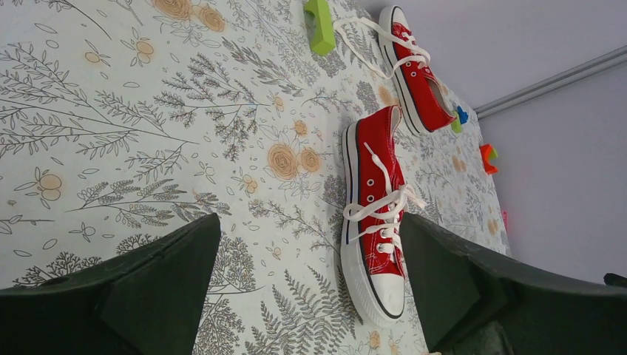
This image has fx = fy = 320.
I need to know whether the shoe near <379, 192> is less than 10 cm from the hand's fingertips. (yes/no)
no

